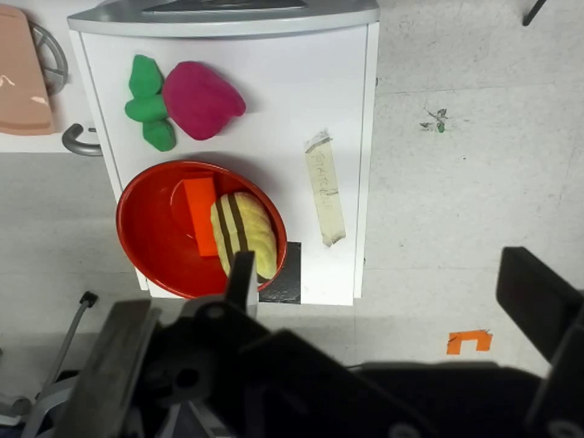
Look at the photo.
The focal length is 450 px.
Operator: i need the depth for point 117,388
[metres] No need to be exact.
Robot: 0.08 metres
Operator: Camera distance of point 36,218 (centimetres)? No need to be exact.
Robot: 154 centimetres
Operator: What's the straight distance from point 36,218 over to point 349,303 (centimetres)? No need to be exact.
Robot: 140 centimetres
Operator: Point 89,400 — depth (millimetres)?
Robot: 81 millimetres
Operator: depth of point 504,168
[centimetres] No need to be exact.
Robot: 122 centimetres
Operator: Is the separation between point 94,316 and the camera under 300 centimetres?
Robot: yep
